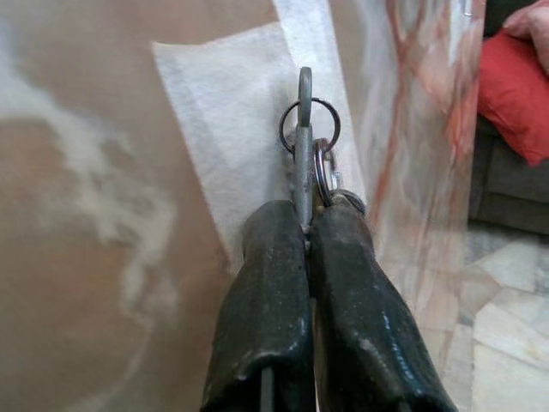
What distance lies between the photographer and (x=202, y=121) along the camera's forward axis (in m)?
0.090

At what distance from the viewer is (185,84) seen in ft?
0.280

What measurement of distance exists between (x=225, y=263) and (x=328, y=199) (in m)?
0.038

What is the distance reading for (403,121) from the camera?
0.225 meters

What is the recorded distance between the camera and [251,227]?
97mm

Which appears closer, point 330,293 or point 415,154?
point 330,293

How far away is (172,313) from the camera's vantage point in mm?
90

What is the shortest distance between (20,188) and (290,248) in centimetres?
5.3

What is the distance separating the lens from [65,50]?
6.4cm

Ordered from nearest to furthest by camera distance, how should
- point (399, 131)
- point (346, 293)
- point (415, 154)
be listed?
point (346, 293) < point (399, 131) < point (415, 154)

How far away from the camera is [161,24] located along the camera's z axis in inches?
3.10

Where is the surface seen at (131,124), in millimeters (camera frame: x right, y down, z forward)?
(-31, -18, 76)

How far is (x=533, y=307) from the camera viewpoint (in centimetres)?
99.0

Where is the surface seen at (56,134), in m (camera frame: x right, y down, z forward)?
(-0.041, -0.014, 0.064)

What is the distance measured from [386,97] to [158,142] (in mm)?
151

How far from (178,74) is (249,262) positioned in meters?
0.048

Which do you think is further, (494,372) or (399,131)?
(494,372)

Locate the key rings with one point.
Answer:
[310, 129]
